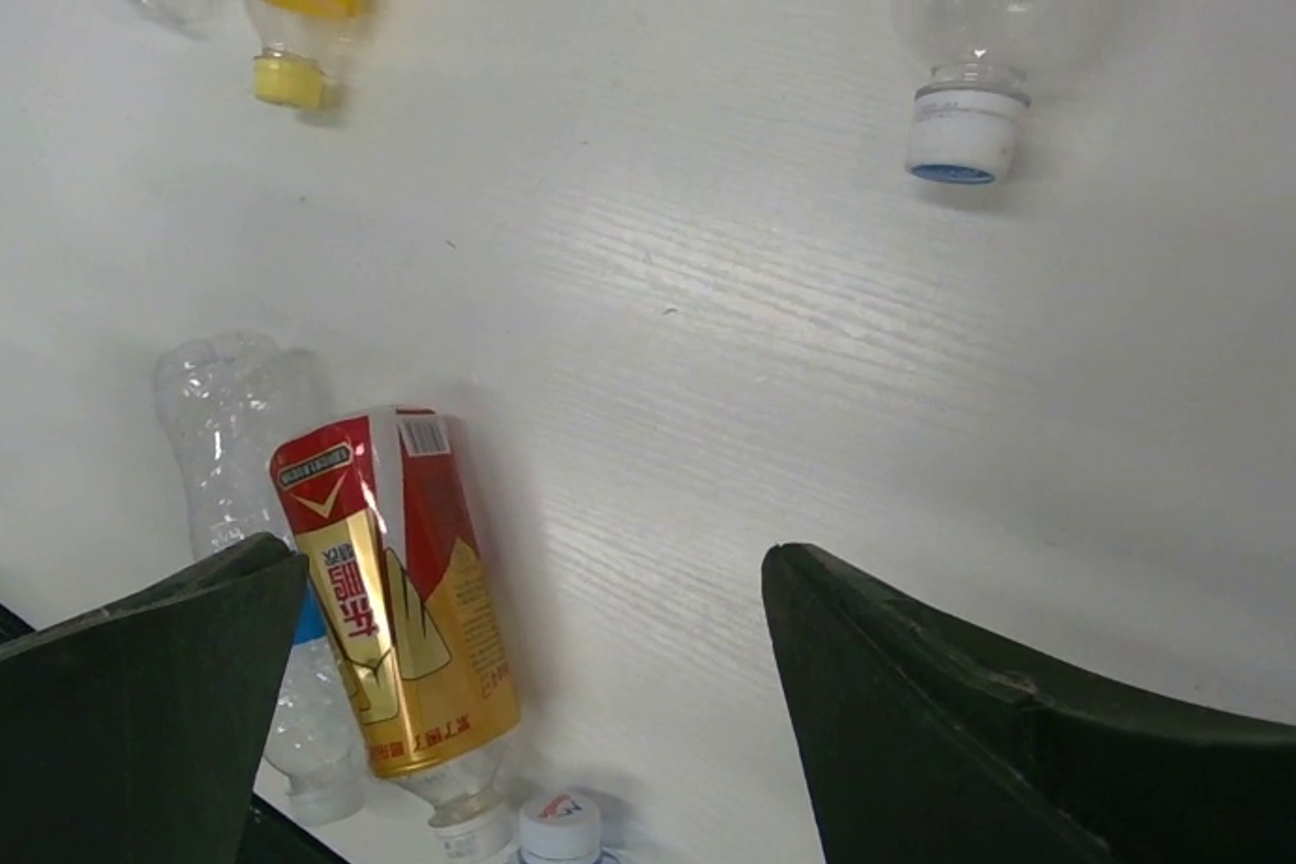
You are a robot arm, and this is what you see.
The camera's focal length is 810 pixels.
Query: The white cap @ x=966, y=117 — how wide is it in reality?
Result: 2.8 centimetres
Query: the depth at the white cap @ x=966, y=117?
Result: 23.6 centimetres
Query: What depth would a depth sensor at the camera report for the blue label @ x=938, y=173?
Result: 25.0 centimetres
